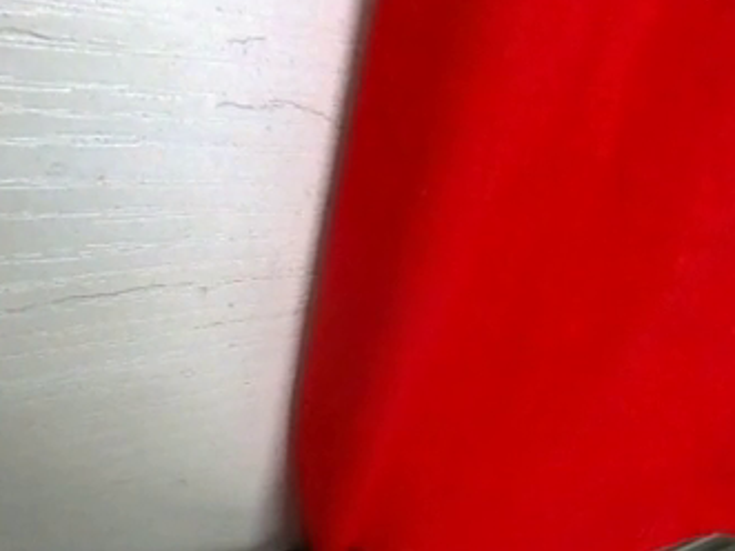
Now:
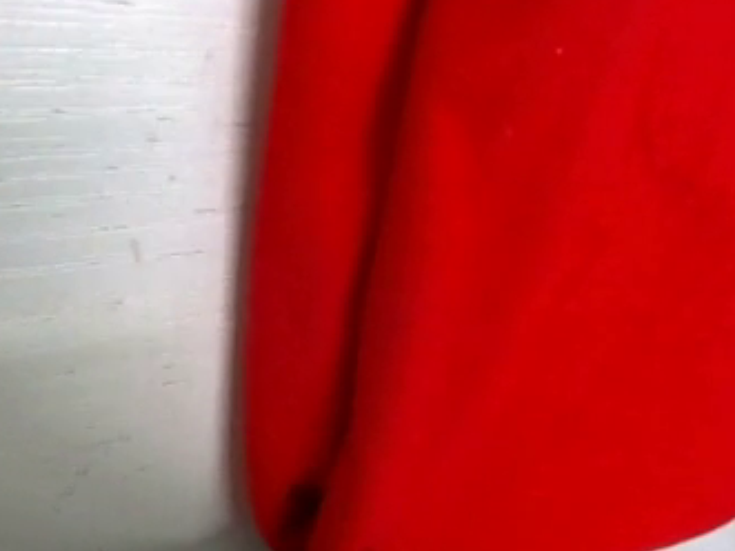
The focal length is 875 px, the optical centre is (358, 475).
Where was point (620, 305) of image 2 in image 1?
out of view
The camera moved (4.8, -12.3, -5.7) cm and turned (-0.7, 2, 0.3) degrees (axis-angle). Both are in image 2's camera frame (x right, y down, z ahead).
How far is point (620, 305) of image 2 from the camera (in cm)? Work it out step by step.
In image 1: out of view, so can't triangulate
Depth by eye ≈ 16.1 cm
